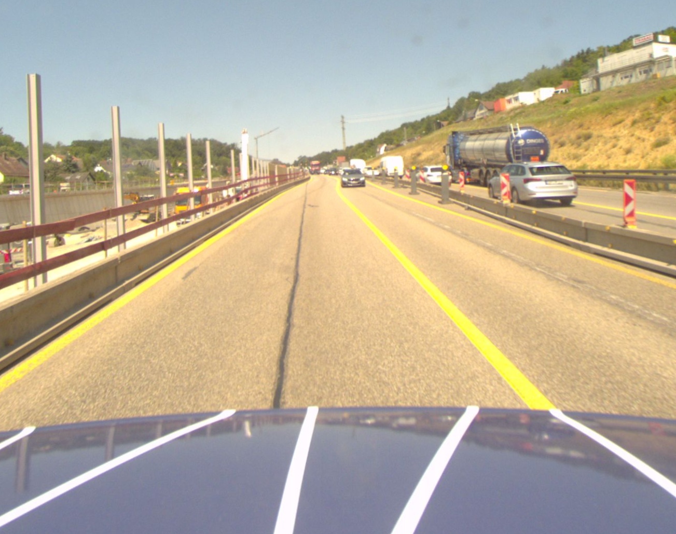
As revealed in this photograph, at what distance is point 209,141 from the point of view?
30.0 meters

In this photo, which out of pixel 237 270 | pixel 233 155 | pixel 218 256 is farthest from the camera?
pixel 233 155

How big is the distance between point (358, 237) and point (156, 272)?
4.96 m

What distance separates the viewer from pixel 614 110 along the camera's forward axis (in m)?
39.8

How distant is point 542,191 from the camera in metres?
14.1

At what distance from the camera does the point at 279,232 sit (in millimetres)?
12576

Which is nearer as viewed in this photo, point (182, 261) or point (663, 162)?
point (182, 261)

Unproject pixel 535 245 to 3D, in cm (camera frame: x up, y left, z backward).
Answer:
(46, -375, -942)

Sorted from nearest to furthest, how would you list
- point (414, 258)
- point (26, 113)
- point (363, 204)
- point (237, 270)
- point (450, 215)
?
point (237, 270)
point (414, 258)
point (26, 113)
point (450, 215)
point (363, 204)

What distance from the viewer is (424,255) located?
8.85m

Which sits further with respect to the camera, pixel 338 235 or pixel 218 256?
pixel 338 235

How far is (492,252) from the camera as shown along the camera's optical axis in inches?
353

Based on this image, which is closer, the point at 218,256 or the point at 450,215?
the point at 218,256

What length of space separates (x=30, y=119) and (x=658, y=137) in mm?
33971

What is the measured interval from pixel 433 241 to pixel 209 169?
23365 mm

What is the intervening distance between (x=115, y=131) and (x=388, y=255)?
11589mm

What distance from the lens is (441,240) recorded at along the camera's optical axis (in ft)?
34.1

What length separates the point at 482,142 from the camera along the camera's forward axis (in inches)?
1143

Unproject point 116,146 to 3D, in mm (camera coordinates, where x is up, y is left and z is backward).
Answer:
(4120, 7720, -15461)

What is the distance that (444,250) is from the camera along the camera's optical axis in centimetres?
931

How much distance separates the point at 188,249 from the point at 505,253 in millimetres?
6089

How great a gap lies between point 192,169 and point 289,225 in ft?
45.5

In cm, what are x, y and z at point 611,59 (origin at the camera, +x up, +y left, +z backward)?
(3461, -4553, -7631)
